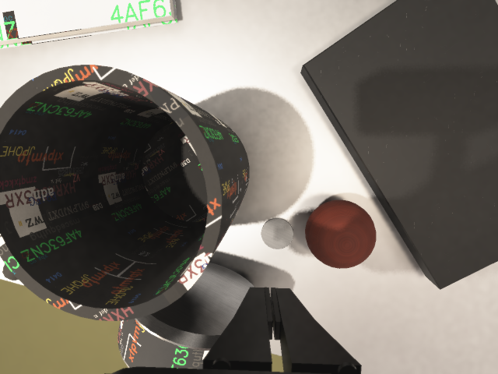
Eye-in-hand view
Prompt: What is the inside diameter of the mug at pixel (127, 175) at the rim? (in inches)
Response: 3

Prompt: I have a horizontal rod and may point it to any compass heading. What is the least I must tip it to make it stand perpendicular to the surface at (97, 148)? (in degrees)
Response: 1

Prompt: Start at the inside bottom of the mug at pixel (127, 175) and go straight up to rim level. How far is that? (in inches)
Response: 4

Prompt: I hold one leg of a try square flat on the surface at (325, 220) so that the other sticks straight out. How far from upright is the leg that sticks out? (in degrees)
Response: 50

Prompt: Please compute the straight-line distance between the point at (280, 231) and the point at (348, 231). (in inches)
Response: 2

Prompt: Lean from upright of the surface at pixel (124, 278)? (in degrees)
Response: 1

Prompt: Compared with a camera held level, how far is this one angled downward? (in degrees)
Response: 80

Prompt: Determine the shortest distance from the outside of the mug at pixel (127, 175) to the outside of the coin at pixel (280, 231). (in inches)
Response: 1

